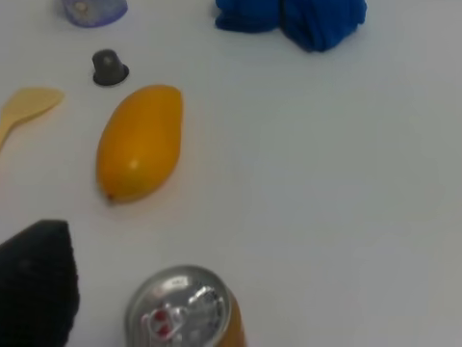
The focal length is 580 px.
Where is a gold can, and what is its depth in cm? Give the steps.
Location: (185, 312)
Opposite edges: (127, 306), (238, 306)
Apparent size = 238 - 127 = 111 px
True size ≈ 6.1 cm
Depth = focal length × true size / apparent size = 580 × 6.1 / 111 = 31.9 cm
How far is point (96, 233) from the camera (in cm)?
46.7
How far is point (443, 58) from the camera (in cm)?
61.6
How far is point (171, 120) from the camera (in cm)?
50.5
